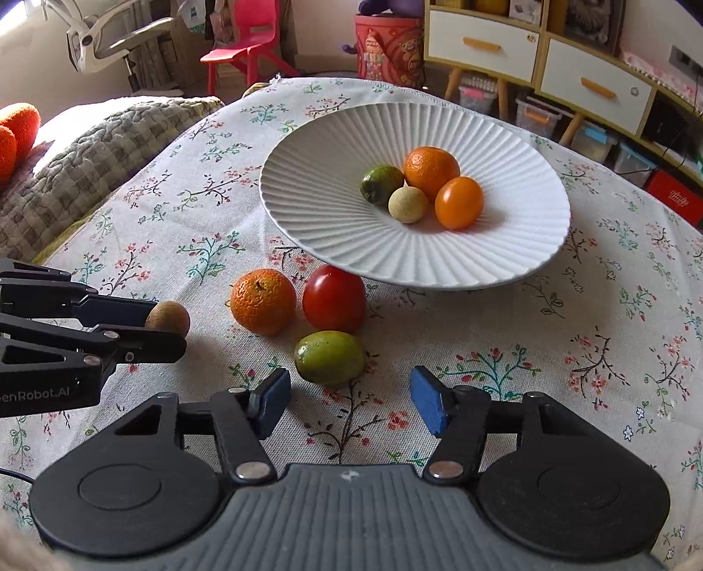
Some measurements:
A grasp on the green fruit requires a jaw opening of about 3.3cm.
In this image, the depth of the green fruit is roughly 14.8cm.
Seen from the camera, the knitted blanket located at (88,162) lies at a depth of 27.0cm.
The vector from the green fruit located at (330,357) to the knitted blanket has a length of 37.6cm.
